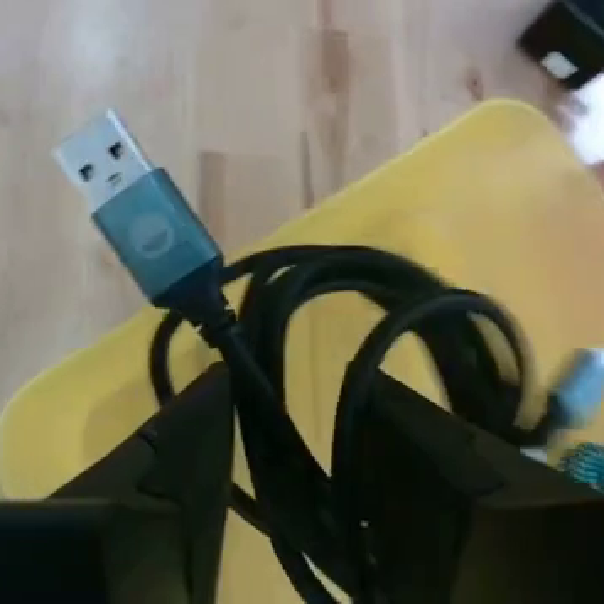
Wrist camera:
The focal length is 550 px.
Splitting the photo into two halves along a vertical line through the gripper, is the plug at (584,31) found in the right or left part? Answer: right
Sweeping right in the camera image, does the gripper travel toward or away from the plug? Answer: toward
